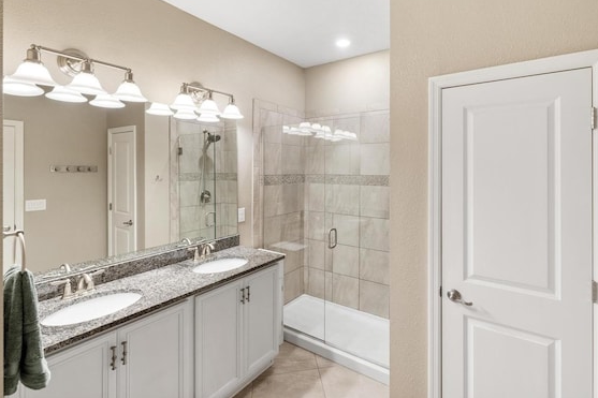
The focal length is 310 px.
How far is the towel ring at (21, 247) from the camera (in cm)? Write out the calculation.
Opposite edges: (13, 229), (21, 270)
Physical size ≈ 13.7 cm
Size in pixels = √((21 − 13)² + (270 − 229)²) = 42 px
Depth = focal length × physical size / size in pixels = 310 × 13.7 / 42 = 101.1 cm
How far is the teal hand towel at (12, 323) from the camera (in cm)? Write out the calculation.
Opposite edges: (14, 266), (12, 394)
Physical size ≈ 38.8 cm
Size in pixels = √((14 − 12)² + (394 − 266)²) = 128 px
Depth = focal length × physical size / size in pixels = 310 × 38.8 / 128 = 94.0 cm
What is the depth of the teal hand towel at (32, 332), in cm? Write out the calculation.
Opposite edges: (30, 272), (30, 389)
Physical size ≈ 35.6 cm
Size in pixels = 389 − 272 = 117 px
Depth = focal length × physical size / size in pixels = 310 × 35.6 / 117 = 94.3 cm
